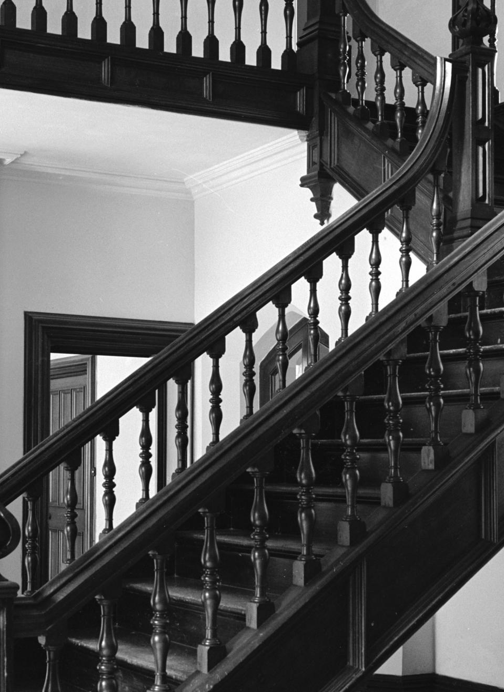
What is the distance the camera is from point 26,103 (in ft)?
21.3

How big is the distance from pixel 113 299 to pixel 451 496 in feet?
14.9

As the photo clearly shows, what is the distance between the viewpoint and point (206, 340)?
15.1 feet

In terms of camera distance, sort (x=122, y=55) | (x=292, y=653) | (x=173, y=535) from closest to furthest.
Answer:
(x=292, y=653)
(x=173, y=535)
(x=122, y=55)

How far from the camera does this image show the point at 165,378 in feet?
14.9

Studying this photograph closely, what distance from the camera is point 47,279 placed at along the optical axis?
8.18m

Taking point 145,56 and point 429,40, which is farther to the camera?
point 429,40

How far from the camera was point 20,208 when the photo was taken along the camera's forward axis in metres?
8.11

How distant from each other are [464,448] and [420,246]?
207 centimetres

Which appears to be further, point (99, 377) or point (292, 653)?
point (99, 377)

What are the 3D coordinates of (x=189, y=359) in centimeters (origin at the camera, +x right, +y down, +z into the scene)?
(-23, 5, 457)

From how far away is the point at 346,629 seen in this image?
404cm

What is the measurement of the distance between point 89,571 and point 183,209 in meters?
5.40

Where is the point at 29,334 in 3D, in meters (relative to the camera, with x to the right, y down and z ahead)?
(-1.45, -0.07, 8.07)

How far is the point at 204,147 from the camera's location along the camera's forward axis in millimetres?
7607

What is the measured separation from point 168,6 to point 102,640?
525 centimetres

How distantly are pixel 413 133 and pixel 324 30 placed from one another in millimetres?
822

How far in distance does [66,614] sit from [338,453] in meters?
2.20

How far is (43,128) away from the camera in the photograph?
7036 mm

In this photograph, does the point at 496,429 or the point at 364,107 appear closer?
the point at 496,429

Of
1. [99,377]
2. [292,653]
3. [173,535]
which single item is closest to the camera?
[292,653]

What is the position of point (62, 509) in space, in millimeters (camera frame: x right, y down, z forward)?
(-1677, 1456, 10961)

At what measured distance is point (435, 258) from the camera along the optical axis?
5705 millimetres
